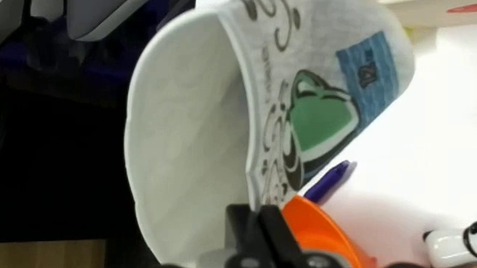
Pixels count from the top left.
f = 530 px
width of the cup located at [274, 69] in scene: 6.9 centimetres
the cup located at [274, 69] length: 10.6 centimetres
